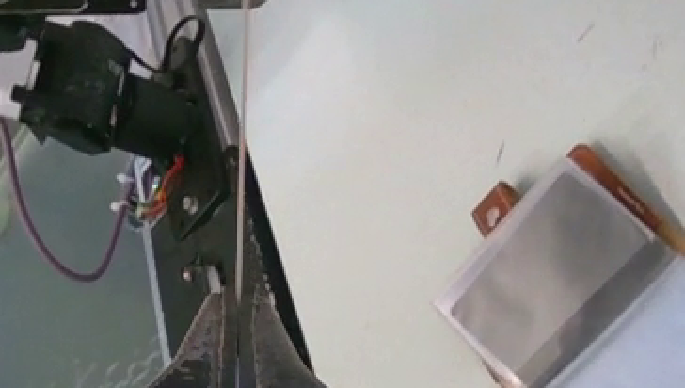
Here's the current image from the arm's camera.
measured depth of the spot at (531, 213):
0.371 meters
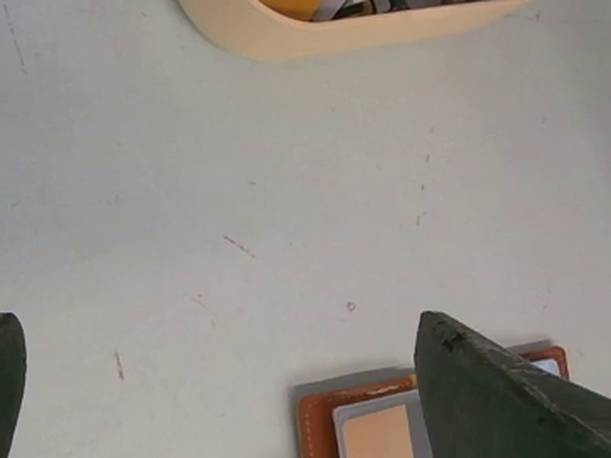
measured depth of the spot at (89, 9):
0.269 meters
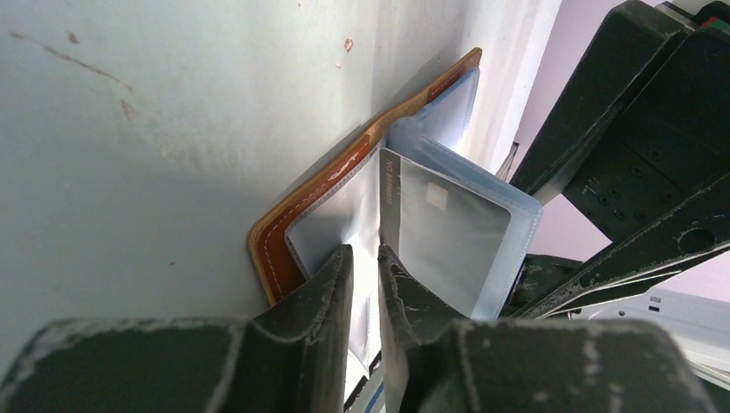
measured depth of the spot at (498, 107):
0.361 meters
